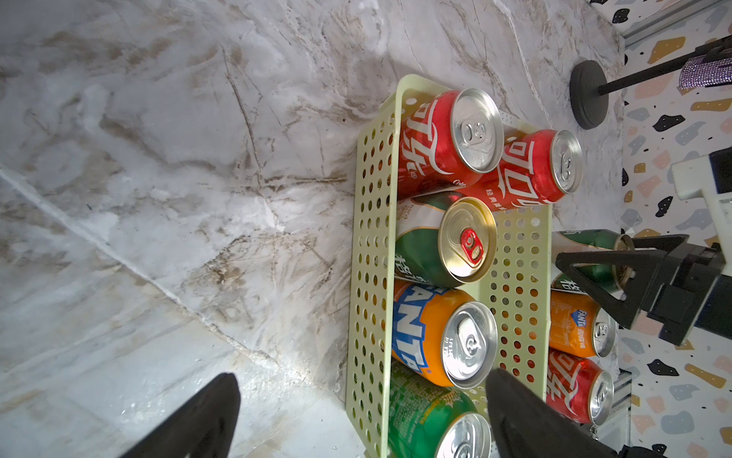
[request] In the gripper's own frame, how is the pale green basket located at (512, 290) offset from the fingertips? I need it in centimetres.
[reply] Right 17.8 centimetres, then down 10.0 centimetres, then forward 18.3 centimetres.
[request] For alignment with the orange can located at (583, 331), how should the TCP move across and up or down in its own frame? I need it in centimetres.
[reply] Right 22.9 centimetres, then down 11.1 centimetres.
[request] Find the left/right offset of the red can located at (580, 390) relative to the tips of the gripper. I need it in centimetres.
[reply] Right 22.8 centimetres.
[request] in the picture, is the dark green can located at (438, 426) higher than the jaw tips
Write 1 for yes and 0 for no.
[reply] 0.
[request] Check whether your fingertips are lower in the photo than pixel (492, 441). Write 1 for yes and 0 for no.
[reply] 0.
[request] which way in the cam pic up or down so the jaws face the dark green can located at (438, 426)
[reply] Down.
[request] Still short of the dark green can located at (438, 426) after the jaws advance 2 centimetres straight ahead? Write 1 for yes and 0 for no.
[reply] 1
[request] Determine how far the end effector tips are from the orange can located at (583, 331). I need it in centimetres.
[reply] Approx. 28.8 centimetres.
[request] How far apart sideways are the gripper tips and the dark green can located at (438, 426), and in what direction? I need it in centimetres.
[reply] Right 5.0 centimetres.
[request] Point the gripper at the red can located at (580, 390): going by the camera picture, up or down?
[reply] Down.
